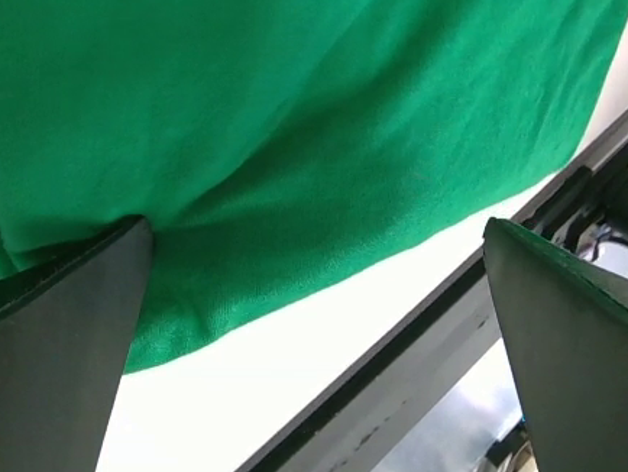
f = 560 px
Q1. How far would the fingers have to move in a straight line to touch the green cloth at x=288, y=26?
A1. 0.054 m

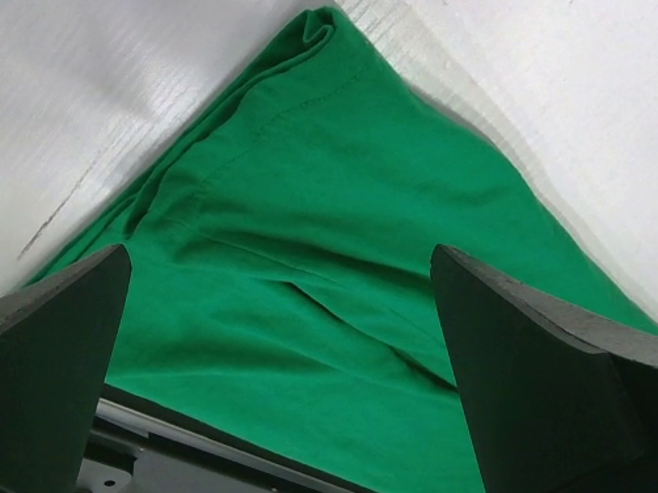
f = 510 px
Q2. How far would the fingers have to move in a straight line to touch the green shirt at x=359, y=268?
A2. 0.083 m

